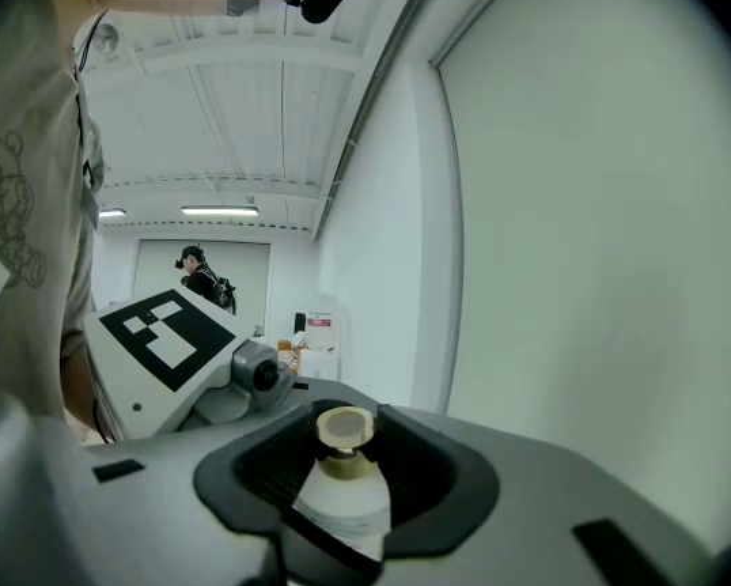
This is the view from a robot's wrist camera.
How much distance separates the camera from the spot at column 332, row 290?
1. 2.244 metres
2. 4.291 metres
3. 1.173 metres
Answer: 1
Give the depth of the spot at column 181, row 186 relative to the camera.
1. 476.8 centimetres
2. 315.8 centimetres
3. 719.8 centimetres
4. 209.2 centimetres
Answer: 4
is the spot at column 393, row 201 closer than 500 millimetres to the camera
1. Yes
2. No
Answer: 2
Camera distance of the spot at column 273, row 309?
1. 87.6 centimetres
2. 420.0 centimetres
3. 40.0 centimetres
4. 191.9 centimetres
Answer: 2
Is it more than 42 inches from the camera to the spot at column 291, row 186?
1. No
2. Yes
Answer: 2
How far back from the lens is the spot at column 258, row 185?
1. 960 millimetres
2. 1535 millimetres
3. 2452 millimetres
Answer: 3
